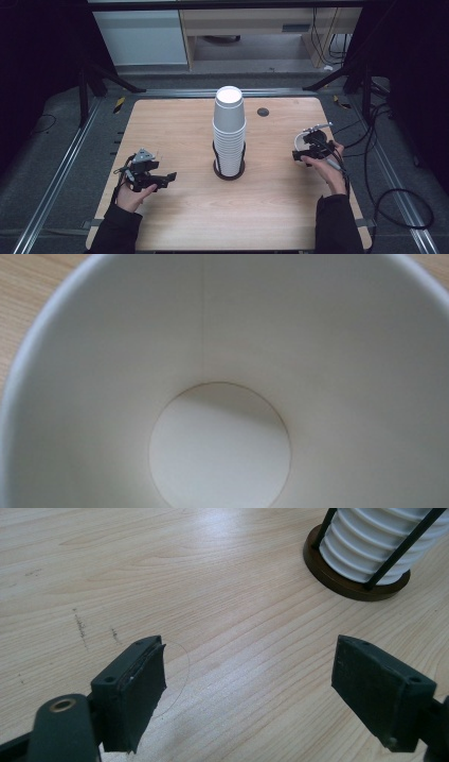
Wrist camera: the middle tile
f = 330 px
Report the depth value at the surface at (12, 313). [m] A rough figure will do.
0.17 m.
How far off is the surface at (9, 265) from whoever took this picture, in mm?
Depth: 174 mm.
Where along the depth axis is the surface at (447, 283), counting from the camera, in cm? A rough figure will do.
The surface at (447, 283) sits about 22 cm away.
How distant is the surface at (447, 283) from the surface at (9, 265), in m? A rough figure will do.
roughly 0.26 m
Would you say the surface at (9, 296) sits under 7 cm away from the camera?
no
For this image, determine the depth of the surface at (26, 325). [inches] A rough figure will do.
6 in from the camera.
